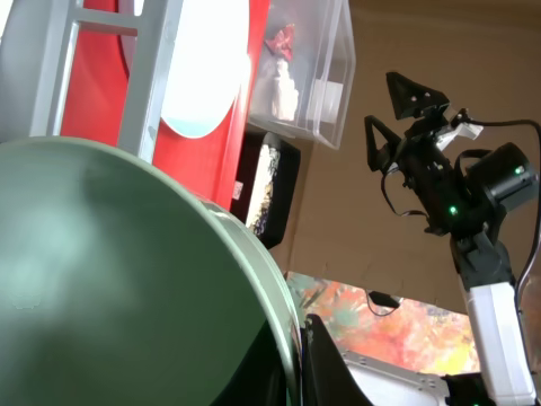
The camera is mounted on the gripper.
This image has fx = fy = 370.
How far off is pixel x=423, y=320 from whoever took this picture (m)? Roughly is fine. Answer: 2.14m
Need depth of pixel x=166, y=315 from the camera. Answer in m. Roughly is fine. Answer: 0.13m
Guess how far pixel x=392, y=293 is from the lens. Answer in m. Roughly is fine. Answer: 1.01m
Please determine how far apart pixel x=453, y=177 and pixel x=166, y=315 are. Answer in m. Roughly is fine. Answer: 0.41m
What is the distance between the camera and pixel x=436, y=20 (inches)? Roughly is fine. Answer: 36in
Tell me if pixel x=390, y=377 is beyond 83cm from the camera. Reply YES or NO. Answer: NO
